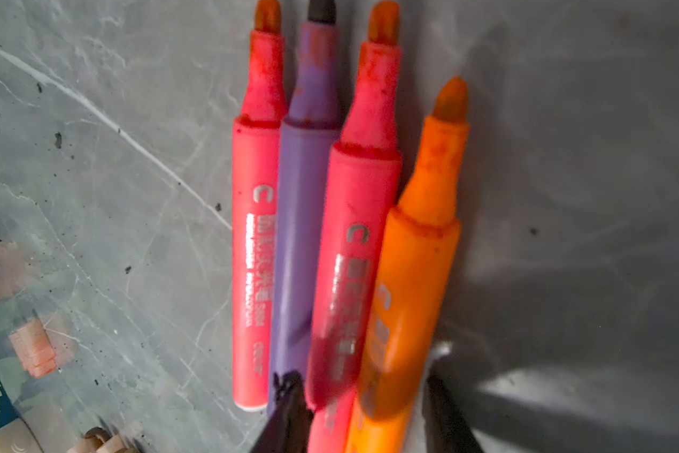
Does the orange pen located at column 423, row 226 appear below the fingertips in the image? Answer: No.
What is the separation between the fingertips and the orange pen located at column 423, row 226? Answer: Around 0.054 m.
